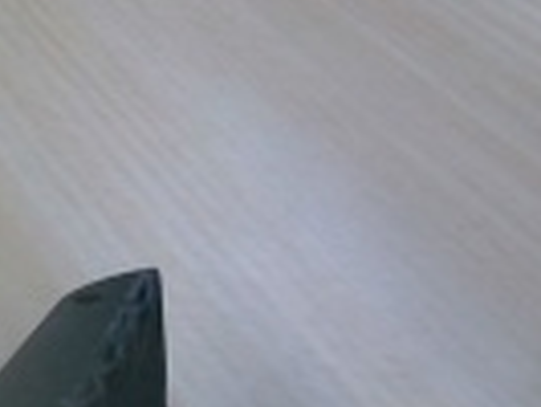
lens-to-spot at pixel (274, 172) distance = 0.134 m
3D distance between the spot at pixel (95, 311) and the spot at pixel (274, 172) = 0.053 m
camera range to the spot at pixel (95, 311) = 0.085 m
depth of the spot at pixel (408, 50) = 0.146 m
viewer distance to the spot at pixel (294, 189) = 0.132 m
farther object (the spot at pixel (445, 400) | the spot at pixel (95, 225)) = the spot at pixel (95, 225)
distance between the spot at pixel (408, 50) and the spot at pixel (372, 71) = 0.007 m
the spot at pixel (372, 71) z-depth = 0.144 m
